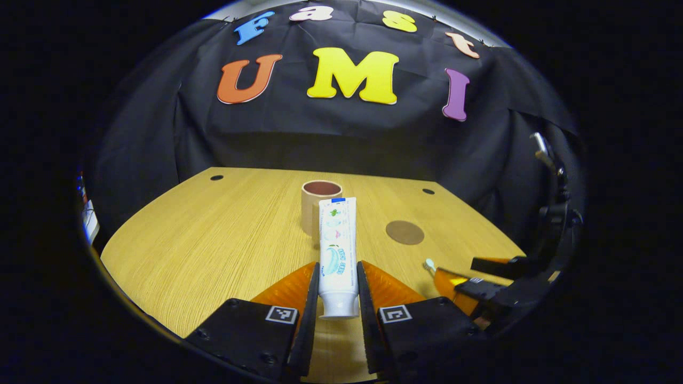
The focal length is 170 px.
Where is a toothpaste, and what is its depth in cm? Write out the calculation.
Location: (337, 245)
Opposite edges: (319, 257), (356, 257)
Span in pixels = 356 - 319 = 37 px
True span ~ 3.0 cm
Depth = focal length * true span / span in pixels = 170 * 3.0 / 37 = 13.8 cm
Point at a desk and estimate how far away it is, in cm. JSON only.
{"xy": [213, 235], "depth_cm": 25.6}
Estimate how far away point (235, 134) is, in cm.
54.7
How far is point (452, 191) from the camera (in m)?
0.707
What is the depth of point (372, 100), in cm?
52.0
